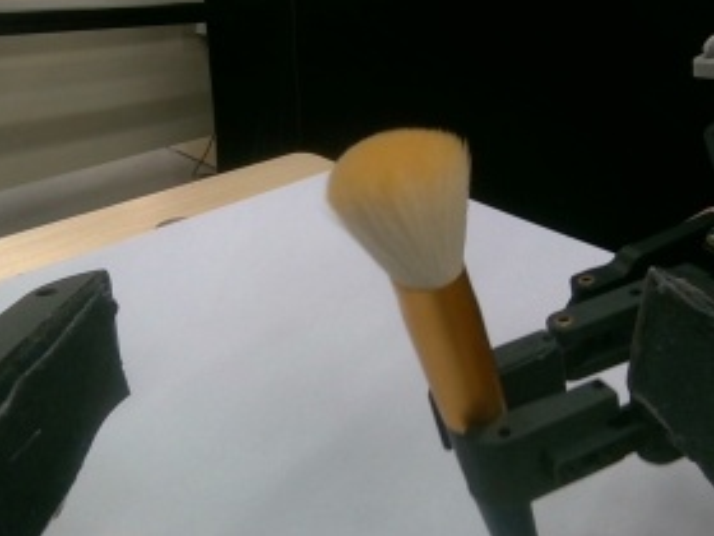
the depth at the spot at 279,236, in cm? Approx. 48.3 cm.
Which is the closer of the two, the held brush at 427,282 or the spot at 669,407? The spot at 669,407.
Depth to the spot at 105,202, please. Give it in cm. Approx. 175.3 cm.
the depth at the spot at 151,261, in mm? Approx. 423 mm.
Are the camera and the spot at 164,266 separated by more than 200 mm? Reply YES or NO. YES.
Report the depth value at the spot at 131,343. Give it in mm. Approx. 343 mm.
